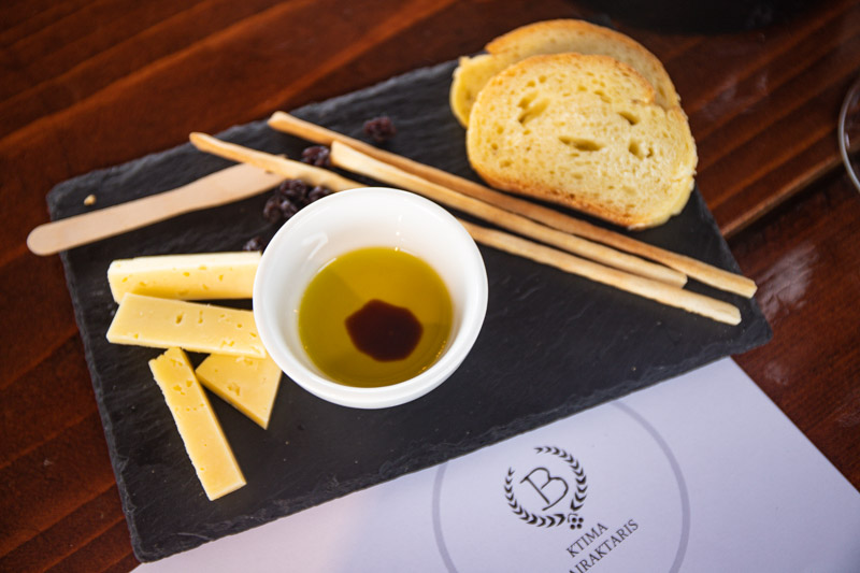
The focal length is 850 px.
The estimated distance from the cheese with holes at (185,327) to the white ceramic bowl at (353,234) is 6.5 centimeters.
The segment joining the breadstick at (522,206) and the sliced bread at (583,138) has a length of 3.3 centimeters.
The distance between the lens and the breadstick at (522,206) is 31.3 centimeters.
Measured from the camera, the cheese with holes at (185,327) is 28.8 centimeters away.
The camera sees pixel (636,251) at a depth of 30.8 centimeters.
The estimated distance from the thin grissini breadstick at (540,253) to pixel (142,209) is 14.6 centimeters.
